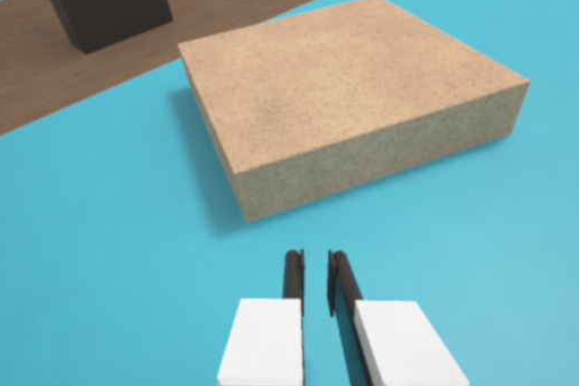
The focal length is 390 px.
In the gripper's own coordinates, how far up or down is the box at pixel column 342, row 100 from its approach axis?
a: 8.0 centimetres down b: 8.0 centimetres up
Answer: b
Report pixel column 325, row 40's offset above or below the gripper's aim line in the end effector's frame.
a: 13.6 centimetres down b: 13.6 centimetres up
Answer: b
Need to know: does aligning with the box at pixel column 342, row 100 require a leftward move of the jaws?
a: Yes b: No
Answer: b
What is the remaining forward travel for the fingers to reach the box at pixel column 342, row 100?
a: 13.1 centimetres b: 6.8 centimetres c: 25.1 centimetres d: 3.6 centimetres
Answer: a
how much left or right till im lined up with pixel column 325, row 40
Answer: 1.8 centimetres right.
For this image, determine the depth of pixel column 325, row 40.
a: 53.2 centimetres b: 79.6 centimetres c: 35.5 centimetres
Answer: c
